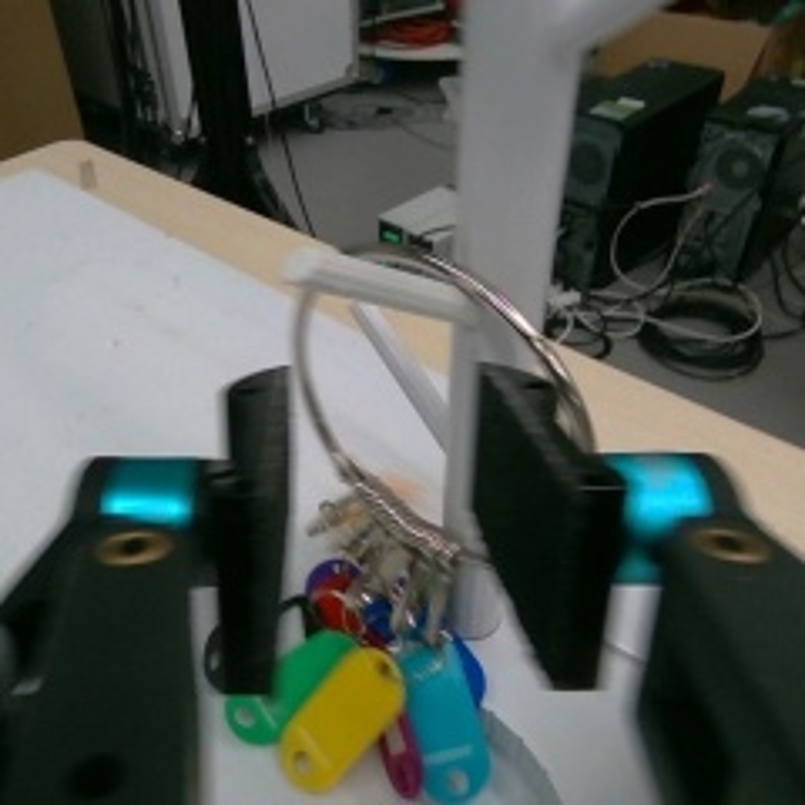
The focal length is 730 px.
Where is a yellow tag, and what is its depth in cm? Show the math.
Position in the image: (350, 712)
Opposite edges: (311, 694), (370, 745)
Span in the image = sqrt((370 - 311)^2 + (745 - 694)^2) = 78 px
Physical span: about 2.0 cm
Distance from the camera = focal length * physical span / span in the image = 730 * 2.0 / 78 = 18.7 cm
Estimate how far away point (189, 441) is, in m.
0.330
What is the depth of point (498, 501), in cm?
10.4
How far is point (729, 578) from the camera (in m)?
0.064
